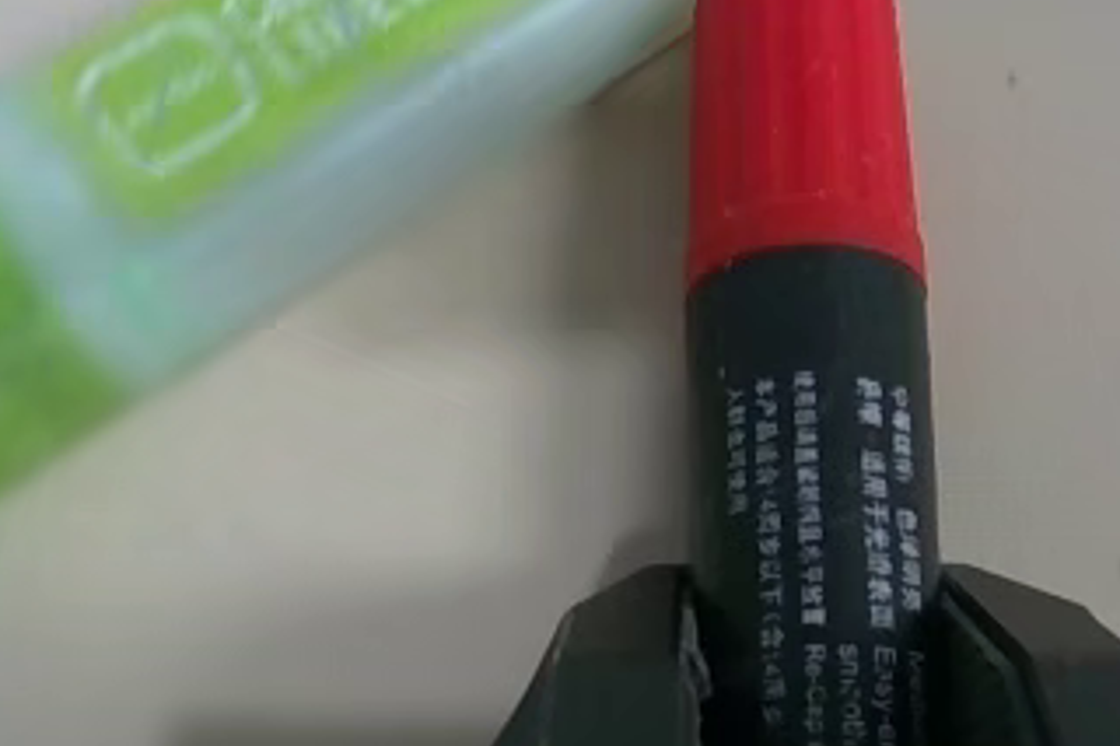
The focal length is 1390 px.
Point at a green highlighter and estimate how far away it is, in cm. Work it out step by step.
Position in the image: (201, 145)
Opposite edges: (133, 16), (304, 290)
Size in the image = √((304 − 133)² + (290 − 16)²) = 323 px
True size ≈ 2.4 cm
Depth = focal length × true size ÷ size in the image = 1390 × 2.4 ÷ 323 = 10.3 cm
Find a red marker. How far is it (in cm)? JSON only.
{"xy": [813, 534], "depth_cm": 9.1}
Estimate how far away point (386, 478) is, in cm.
10.8
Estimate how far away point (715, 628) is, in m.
0.091
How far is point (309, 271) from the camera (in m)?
0.109
